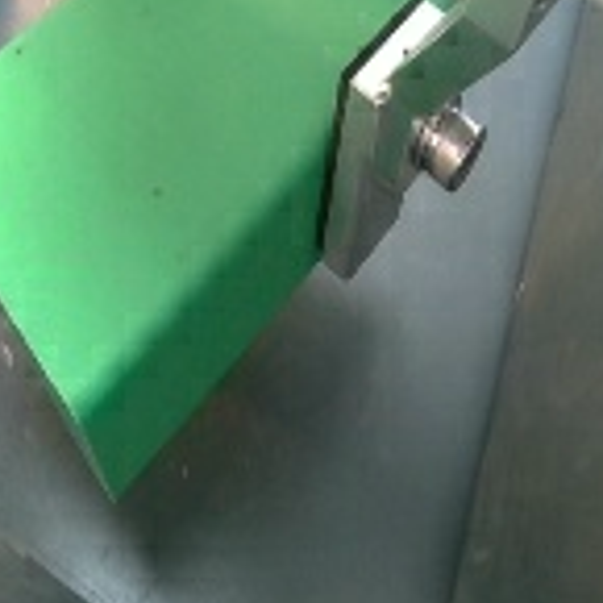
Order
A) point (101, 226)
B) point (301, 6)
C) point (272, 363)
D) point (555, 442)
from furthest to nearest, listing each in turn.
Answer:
point (272, 363) → point (555, 442) → point (301, 6) → point (101, 226)

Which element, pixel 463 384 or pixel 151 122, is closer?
pixel 151 122

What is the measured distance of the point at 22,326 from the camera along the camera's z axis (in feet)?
0.340

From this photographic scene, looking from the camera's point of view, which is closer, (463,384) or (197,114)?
(197,114)

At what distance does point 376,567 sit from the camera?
0.542 feet

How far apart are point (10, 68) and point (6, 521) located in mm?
88

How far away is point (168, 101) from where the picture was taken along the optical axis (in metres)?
0.122

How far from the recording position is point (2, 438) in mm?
168

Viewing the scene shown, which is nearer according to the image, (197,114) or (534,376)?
(197,114)

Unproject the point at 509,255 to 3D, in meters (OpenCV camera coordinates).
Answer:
(0.061, -0.011, 0.202)

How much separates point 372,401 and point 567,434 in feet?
0.157

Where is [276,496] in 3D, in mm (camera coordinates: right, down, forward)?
(-7, 37, 170)

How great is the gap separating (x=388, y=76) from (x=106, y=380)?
6.0 cm

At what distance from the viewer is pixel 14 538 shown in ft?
0.523

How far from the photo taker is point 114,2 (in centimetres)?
13.1

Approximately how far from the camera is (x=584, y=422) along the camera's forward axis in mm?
155

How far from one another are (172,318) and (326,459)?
77 millimetres

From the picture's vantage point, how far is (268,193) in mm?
118

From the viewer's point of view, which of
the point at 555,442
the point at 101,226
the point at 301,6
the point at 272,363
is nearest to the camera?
the point at 101,226

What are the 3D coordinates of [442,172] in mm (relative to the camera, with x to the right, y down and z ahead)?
(25, -18, 122)

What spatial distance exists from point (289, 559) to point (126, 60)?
0.098 metres

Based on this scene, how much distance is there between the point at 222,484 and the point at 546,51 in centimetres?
16.1

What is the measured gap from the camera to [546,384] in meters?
0.167
